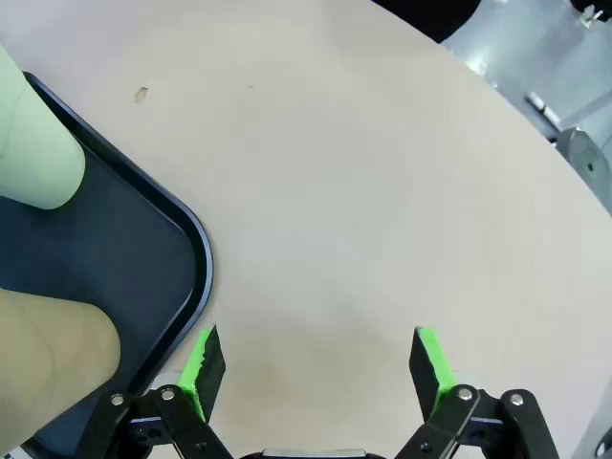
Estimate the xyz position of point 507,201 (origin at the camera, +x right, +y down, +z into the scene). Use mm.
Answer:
(187, -35, 285)

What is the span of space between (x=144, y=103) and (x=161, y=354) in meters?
0.203

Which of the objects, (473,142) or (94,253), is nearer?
(94,253)

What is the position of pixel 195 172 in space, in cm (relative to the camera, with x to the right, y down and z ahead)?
(-8.6, -5.1, 25.4)

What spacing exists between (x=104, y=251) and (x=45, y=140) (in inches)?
3.77

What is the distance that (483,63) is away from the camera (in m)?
1.288

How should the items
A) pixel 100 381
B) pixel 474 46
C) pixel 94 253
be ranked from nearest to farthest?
pixel 100 381
pixel 94 253
pixel 474 46

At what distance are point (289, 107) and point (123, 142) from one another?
141 millimetres

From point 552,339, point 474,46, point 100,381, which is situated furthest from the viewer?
point 474,46

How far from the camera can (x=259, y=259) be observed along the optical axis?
249 millimetres

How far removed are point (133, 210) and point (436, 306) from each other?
0.813ft

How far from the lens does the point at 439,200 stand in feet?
0.903

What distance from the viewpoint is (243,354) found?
236 mm

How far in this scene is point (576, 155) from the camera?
0.893 m

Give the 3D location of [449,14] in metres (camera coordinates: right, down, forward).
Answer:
(0.244, -0.383, 0.470)

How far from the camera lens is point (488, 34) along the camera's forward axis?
4.353 ft

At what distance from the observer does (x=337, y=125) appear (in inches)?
10.80

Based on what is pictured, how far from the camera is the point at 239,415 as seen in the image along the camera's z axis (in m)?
0.228

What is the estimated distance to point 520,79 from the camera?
1308 millimetres

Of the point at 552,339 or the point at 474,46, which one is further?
the point at 474,46

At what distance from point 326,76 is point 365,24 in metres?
0.087

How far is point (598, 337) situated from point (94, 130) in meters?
0.544

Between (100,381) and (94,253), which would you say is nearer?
(100,381)
